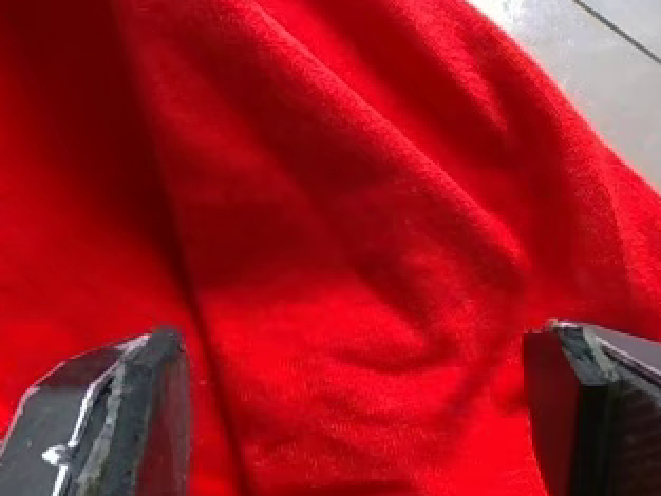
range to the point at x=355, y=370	0.122m
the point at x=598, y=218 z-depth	0.133m
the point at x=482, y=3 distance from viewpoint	0.180m
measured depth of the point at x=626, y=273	0.129m
